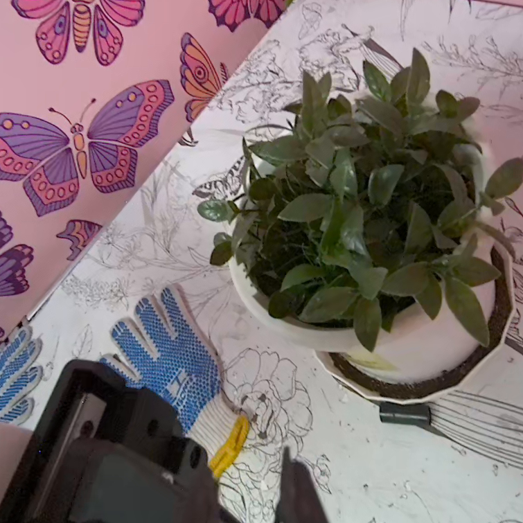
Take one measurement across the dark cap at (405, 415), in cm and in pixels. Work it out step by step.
Actual size ≈ 3.5 cm
Opposite edges: (379, 414), (431, 416)
Apparent size = √((431 − 379)² + (416 − 414)²) = 52 px
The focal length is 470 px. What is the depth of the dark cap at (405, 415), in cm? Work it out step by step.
Distance = focal length × actual size / apparent size = 470 × 3.5 / 52 = 31.6 cm
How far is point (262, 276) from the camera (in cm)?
29.3
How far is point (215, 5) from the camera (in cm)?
69.6
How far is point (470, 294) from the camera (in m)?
0.190
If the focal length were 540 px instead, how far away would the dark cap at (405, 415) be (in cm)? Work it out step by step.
Distance = focal length × actual size / apparent size = 540 × 3.5 / 52 = 36.3 cm
